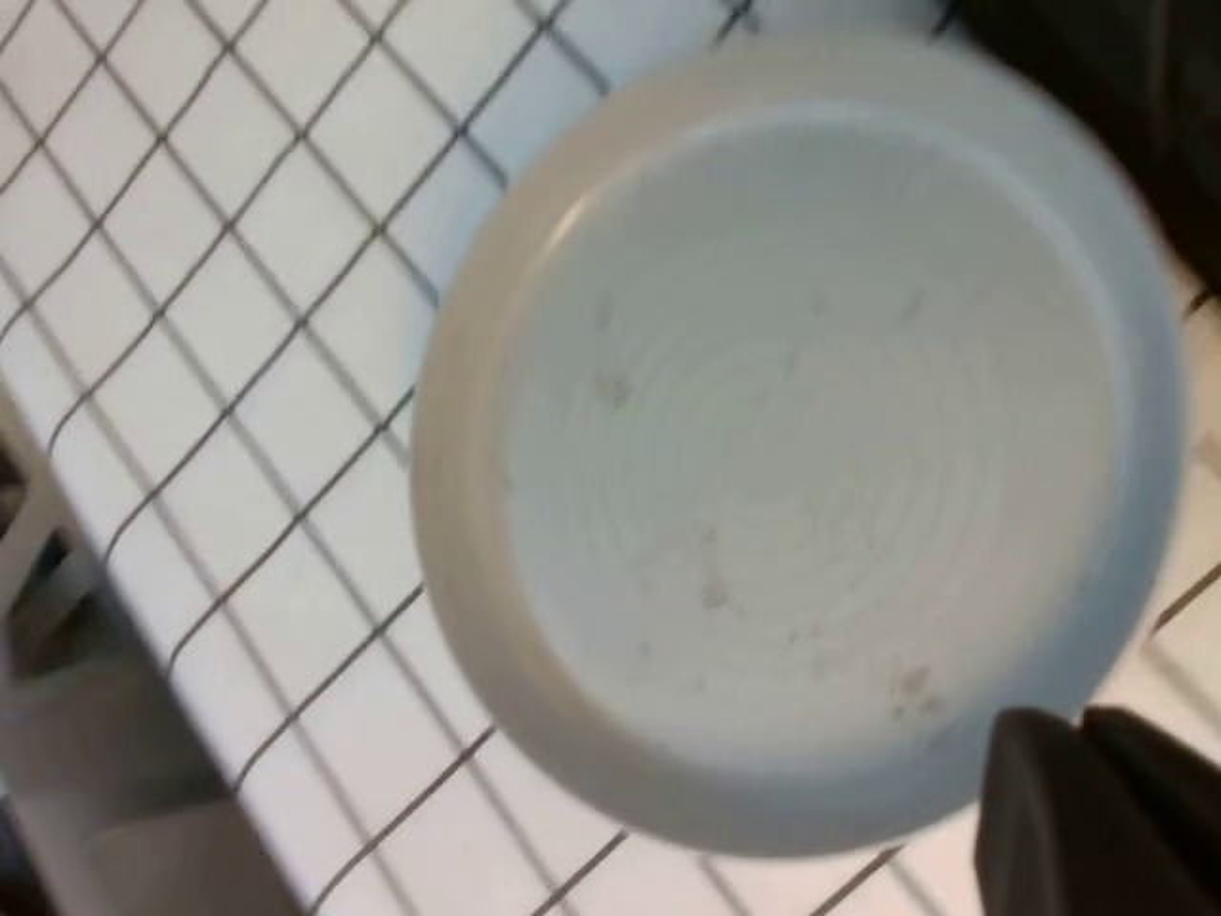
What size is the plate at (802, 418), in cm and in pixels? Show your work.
True size ≈ 21.9 cm
Edges: (762, 38), (835, 852)
Size in the image = √((835 − 762)² + (852 − 38)²) = 817 px
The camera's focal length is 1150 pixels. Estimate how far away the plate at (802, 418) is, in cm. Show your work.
Distance = focal length × true size ÷ size in the image = 1150 × 21.9 ÷ 817 = 30.8 cm
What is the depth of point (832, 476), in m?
0.32
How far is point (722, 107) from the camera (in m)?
0.32
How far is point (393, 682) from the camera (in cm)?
38.7
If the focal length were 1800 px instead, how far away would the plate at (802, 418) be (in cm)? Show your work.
Distance = focal length × true size ÷ size in the image = 1800 × 21.9 ÷ 817 = 48.2 cm
